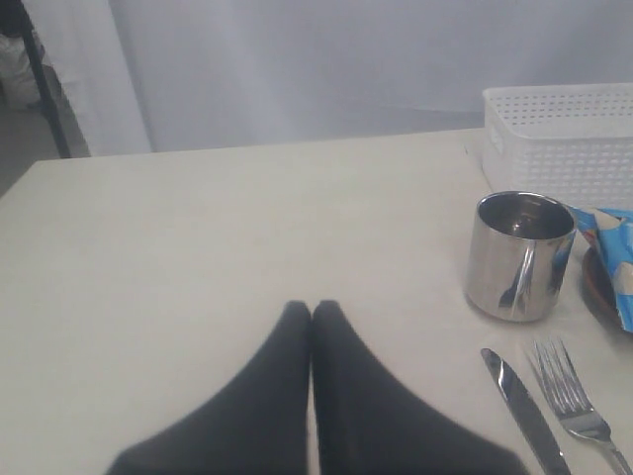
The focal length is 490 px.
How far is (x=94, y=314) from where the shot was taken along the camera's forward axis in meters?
0.42

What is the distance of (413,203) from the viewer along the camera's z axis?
53.5cm

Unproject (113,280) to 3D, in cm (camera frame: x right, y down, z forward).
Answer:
(-18.7, 6.0, 45.6)

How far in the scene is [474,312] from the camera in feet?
1.27

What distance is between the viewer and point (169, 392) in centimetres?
34.5

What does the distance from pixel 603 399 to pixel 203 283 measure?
1.045ft

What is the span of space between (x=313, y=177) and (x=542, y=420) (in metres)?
0.38

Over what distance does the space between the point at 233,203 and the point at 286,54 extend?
30.8cm

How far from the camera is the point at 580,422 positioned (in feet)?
0.99

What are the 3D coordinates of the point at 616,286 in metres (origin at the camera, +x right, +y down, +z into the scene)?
(0.212, 0.050, 0.346)

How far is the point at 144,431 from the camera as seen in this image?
32.0 centimetres

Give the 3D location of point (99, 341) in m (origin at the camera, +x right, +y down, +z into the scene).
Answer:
(-0.171, 0.101, 0.391)

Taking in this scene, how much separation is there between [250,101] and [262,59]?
68mm

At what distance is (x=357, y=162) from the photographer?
2.085ft

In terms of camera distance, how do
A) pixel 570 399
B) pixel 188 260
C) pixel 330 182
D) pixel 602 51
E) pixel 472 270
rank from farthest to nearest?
pixel 602 51 > pixel 330 182 > pixel 188 260 > pixel 472 270 > pixel 570 399

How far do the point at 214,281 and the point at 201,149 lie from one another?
315mm

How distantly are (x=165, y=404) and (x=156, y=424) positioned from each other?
0.01 metres

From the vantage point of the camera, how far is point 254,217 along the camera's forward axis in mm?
534

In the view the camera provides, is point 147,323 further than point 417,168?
No

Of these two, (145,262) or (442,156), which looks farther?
(442,156)

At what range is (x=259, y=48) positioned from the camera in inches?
29.55

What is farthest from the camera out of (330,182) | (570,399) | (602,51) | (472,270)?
(602,51)
